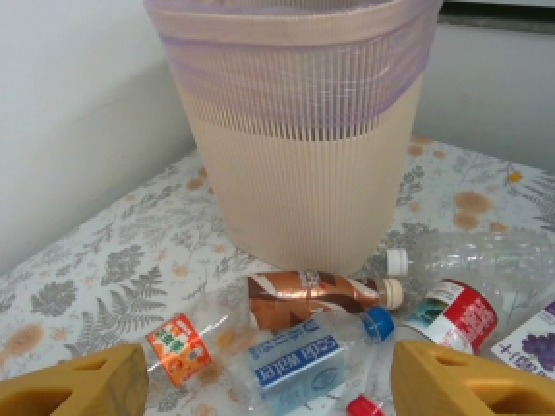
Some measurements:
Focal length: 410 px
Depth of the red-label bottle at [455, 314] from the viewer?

about 35.5 cm

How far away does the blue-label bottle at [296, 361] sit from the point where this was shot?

about 34.4 cm

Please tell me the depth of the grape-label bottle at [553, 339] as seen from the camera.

about 35.9 cm

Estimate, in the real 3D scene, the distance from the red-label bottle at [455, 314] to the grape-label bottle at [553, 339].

about 8.9 cm

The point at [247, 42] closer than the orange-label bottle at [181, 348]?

yes

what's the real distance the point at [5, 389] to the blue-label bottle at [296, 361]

about 30.0 cm

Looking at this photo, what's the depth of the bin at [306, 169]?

about 36.4 cm

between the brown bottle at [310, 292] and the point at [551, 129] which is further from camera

the point at [551, 129]

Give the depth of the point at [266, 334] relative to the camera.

about 43.3 cm

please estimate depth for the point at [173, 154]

about 76.8 cm

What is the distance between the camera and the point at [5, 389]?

about 6.8 cm

